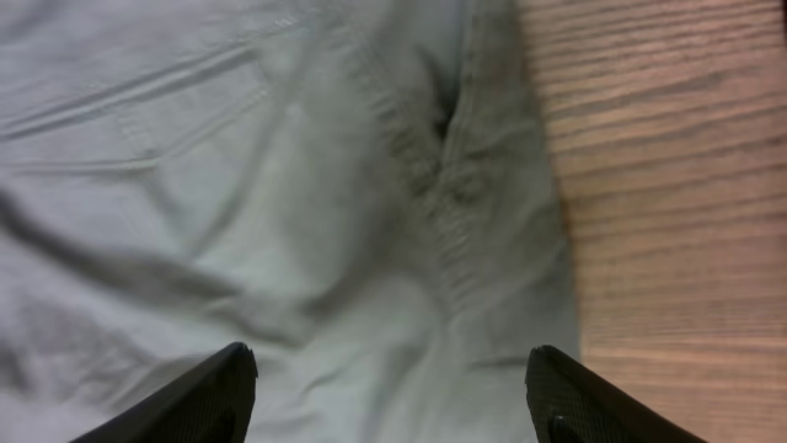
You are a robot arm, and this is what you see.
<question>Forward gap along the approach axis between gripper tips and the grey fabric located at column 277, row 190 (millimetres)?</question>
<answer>101 mm or so.</answer>
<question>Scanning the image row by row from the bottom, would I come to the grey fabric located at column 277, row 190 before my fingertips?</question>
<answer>No.</answer>
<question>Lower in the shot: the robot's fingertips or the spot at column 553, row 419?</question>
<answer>The spot at column 553, row 419 is lower in the shot.</answer>
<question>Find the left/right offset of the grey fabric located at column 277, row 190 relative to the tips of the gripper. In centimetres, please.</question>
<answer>I'd say 5.3 cm left.</answer>
